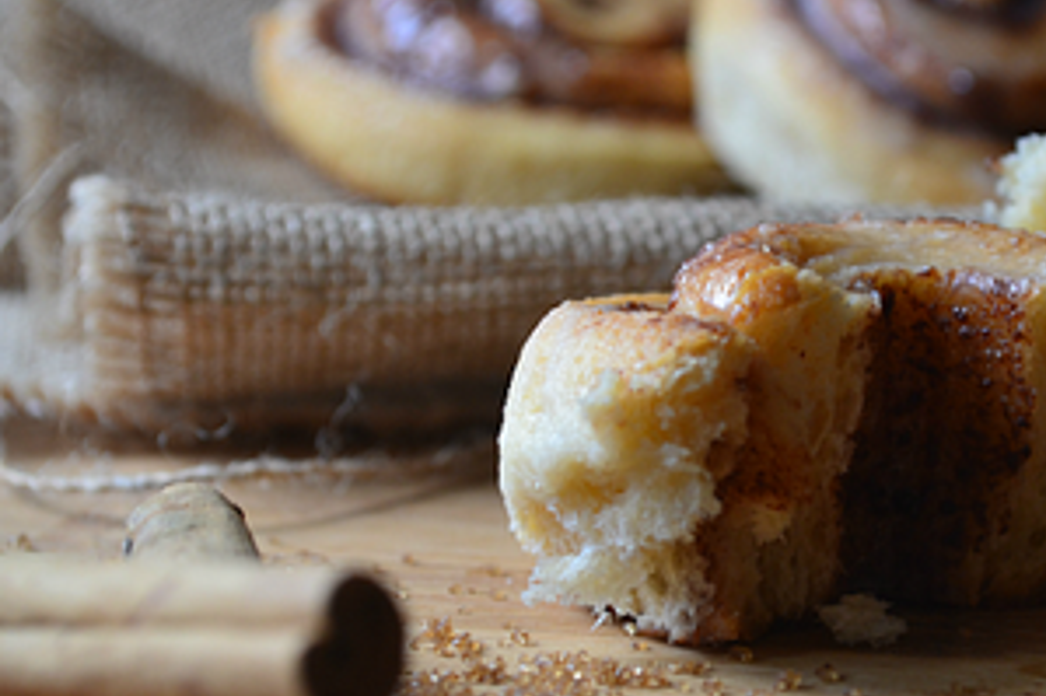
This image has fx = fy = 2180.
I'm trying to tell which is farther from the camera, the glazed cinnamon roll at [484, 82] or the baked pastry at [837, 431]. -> The glazed cinnamon roll
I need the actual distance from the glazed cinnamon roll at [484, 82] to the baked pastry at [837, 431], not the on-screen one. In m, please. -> 0.141 metres
